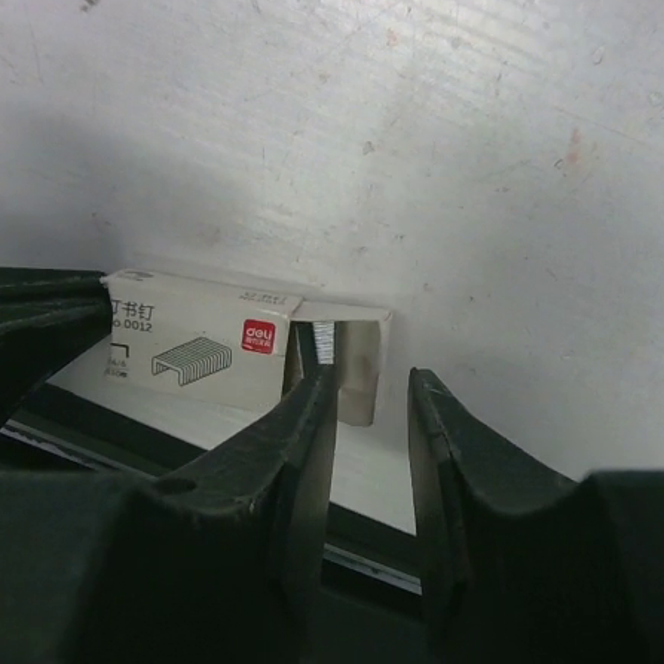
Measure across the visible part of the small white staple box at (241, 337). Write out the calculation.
Actual size ≈ 3.2 cm
Endpoints: (231, 404), (249, 288)
Size in the image = sqrt((249 - 231)^2 + (404 - 288)^2) = 117 px
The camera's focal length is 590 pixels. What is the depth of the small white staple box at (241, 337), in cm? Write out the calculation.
Distance = focal length * actual size / size in the image = 590 * 3.2 / 117 = 16.1 cm
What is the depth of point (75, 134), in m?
0.161
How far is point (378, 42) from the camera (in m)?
0.145
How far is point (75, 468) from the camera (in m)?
0.197
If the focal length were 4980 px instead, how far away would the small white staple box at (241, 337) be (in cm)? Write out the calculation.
Distance = focal length * actual size / size in the image = 4980 * 3.2 / 117 = 136.2 cm
